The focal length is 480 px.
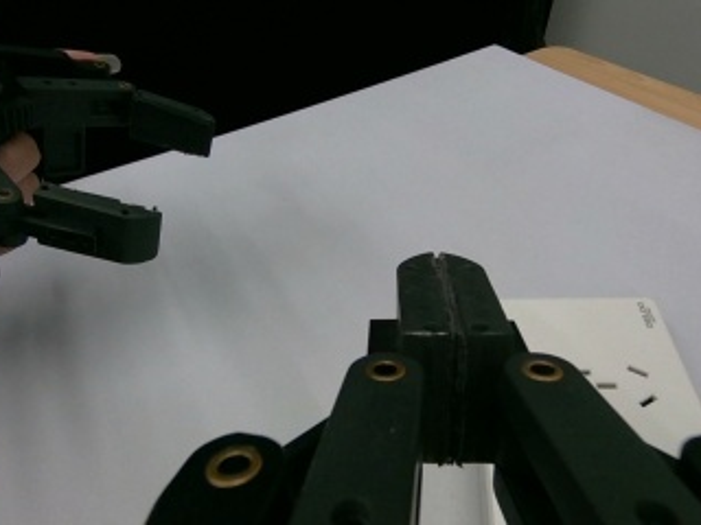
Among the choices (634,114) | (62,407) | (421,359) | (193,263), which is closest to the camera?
(421,359)

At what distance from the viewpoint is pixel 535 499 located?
0.058 meters

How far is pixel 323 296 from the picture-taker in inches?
10.88

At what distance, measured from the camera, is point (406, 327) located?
0.257 ft

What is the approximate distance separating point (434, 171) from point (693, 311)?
19.3cm

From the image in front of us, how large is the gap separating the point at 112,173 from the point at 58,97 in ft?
0.626

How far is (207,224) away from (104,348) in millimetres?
108

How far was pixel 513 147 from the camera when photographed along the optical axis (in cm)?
36.3

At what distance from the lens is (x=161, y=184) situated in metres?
0.389

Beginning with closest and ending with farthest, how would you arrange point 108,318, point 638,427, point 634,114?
point 638,427, point 108,318, point 634,114

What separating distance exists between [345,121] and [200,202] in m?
0.150

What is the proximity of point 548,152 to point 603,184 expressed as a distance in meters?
0.055

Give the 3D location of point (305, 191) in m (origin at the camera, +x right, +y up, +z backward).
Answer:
(-0.032, 0.053, -0.357)

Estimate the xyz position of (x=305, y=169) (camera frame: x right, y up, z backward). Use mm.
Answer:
(-34, 73, -379)

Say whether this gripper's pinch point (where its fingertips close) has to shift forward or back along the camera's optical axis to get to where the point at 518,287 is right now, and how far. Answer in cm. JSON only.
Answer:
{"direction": "forward", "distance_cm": 14.8}

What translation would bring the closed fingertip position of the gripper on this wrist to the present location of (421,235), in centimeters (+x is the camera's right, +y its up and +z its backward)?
(2.7, 2.4, -19.3)

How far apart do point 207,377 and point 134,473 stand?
5.1 centimetres

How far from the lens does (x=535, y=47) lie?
131.6 cm

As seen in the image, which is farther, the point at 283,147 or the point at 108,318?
the point at 283,147

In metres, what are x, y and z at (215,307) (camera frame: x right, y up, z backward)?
(-0.076, -0.026, -0.282)

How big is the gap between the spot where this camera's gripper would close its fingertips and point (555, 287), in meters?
0.172

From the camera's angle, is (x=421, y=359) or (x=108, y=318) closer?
(x=421, y=359)

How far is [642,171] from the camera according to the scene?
31.9 cm

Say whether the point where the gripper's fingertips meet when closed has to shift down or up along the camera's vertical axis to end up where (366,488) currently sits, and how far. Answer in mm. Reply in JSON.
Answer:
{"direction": "down", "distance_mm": 17}

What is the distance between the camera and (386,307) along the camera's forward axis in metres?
0.264

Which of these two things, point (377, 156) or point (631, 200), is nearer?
point (631, 200)

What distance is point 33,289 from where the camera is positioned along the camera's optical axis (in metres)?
0.316
